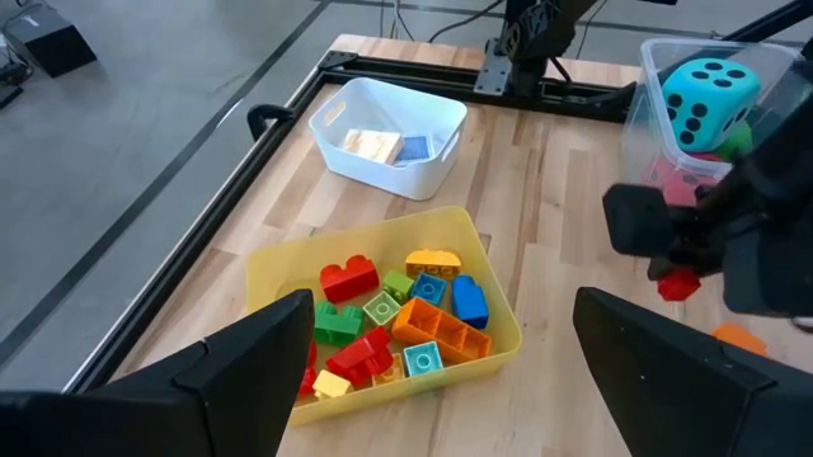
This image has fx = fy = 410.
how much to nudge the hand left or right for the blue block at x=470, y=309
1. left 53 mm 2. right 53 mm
2
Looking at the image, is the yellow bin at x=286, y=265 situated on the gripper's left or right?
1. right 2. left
2
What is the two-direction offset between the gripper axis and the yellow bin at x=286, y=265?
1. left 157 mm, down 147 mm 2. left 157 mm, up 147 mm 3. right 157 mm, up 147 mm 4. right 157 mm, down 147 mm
1
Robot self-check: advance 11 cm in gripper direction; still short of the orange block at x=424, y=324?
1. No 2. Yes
2
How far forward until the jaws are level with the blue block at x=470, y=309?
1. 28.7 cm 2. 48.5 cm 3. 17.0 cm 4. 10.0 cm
1
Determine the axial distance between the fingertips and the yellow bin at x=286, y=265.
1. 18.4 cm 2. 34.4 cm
2
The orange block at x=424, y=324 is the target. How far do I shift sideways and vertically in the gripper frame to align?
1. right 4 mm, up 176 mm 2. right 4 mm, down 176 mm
2
